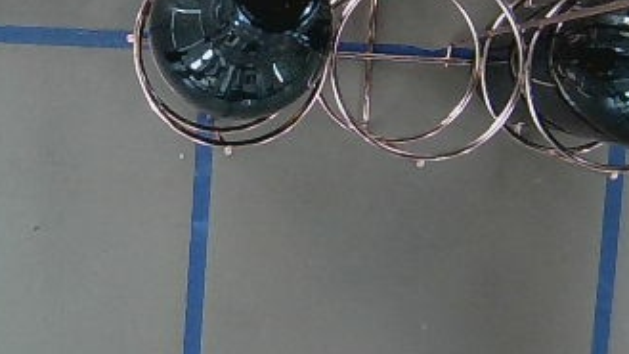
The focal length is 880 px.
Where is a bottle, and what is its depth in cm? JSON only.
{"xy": [241, 22], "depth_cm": 24.4}
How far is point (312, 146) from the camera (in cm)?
50.3
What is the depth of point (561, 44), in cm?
37.6
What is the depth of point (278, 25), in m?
0.244
